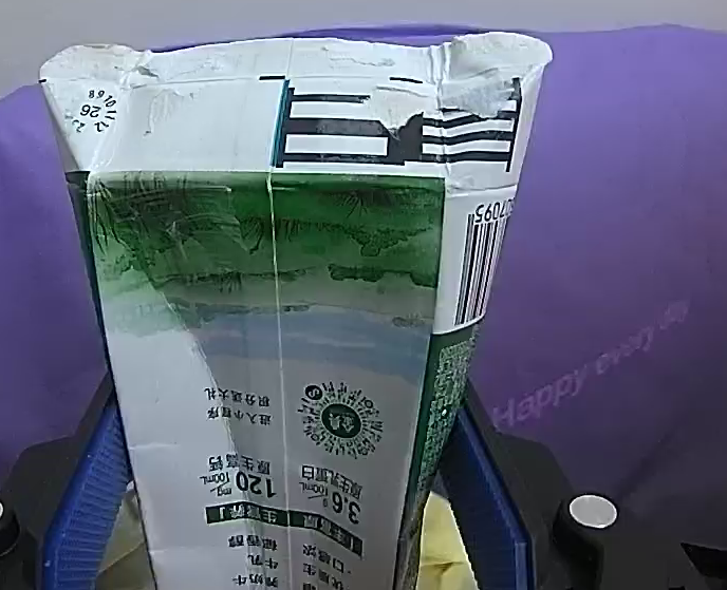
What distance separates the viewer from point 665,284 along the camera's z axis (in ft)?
1.910

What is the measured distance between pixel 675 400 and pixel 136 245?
67.8 cm

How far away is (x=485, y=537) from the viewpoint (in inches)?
3.63

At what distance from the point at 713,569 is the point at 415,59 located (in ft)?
0.280

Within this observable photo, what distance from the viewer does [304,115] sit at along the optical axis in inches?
3.39

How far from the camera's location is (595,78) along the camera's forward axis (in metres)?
0.541

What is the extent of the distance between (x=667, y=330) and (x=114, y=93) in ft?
2.037

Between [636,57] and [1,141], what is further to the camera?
[636,57]

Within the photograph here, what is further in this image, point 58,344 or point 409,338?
point 58,344

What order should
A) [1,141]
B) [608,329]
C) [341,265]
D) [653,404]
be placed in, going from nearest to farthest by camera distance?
[341,265], [1,141], [608,329], [653,404]

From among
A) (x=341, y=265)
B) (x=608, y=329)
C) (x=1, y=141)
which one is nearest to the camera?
(x=341, y=265)

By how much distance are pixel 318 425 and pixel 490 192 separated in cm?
4.4

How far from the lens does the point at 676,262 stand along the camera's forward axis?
58.7cm

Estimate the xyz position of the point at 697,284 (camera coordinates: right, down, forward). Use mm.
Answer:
(348, -3, 617)

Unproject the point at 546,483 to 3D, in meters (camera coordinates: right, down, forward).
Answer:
(0.028, 0.029, 0.093)

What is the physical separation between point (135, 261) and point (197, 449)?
3.4 cm

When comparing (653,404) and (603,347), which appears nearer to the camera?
(603,347)

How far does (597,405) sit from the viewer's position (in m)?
0.565

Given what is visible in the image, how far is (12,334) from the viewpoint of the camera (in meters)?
0.345

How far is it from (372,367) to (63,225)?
29.5cm

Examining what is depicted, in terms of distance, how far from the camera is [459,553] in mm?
256

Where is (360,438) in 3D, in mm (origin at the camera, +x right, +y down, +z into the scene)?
(0, 22, 101)

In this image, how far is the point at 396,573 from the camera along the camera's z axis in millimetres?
109
